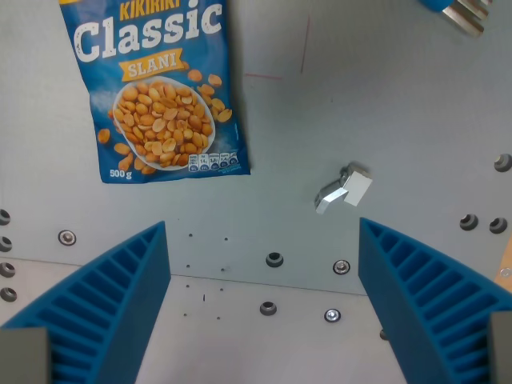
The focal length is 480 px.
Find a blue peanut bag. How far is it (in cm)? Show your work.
Location: (152, 56)
Opposite edges: (90, 96), (229, 76)
Apparent span = √((229 − 90)² + (96 − 76)²) = 140 px
Physical span ≈ 10.4 cm
Distance from the camera = focal length × physical span / apparent span = 480 × 10.4 / 140 = 35.7 cm
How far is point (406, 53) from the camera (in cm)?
35.2
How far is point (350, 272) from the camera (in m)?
0.43
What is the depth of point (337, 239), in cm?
41.7
